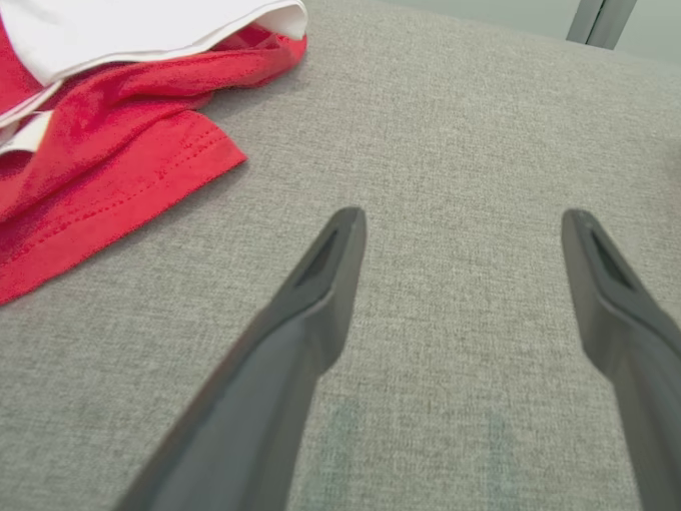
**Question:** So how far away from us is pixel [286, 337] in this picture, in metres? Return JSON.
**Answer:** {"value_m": 0.081}

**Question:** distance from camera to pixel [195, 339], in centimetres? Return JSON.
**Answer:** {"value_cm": 17.2}

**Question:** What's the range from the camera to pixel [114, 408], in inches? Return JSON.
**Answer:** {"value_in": 6.3}

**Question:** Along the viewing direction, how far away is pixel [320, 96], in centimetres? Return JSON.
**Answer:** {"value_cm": 25.5}

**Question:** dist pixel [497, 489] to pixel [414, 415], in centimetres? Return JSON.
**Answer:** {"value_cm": 3.2}

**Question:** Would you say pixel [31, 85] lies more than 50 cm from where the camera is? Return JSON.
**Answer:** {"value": false}

